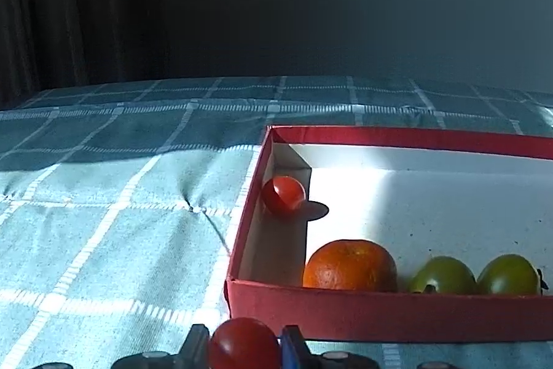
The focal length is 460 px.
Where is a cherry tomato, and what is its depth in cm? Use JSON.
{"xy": [284, 192], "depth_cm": 29.1}
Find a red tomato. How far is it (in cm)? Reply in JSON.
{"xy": [244, 348], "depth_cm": 13.4}
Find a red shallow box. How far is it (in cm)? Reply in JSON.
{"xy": [472, 198], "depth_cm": 30.9}
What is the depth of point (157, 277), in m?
0.254
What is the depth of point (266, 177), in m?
0.318
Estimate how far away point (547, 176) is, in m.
0.325
